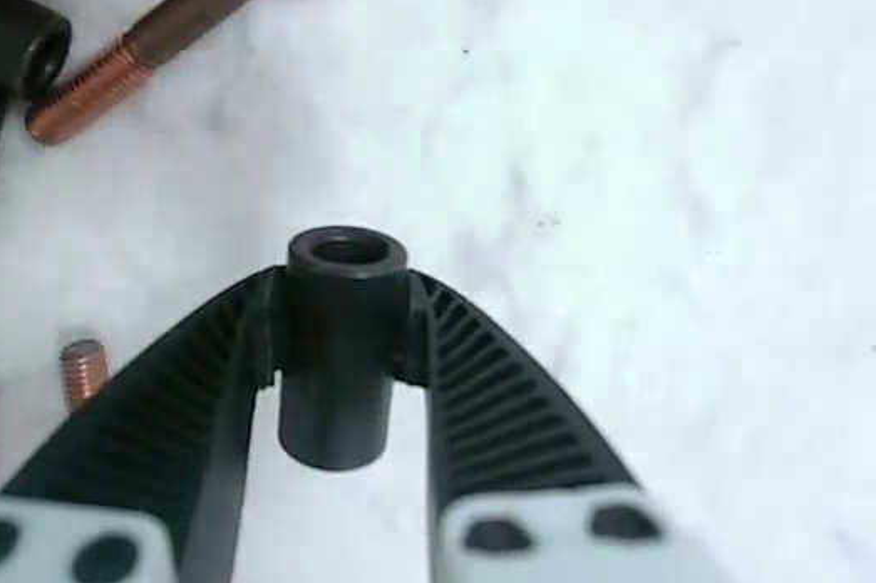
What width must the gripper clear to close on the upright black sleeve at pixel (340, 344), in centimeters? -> 1.9
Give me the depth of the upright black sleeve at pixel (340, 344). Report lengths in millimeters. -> 119
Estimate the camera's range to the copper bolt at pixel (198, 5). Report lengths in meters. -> 0.136
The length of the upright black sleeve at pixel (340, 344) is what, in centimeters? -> 4.1
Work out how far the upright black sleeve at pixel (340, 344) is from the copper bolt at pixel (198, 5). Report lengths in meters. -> 0.065
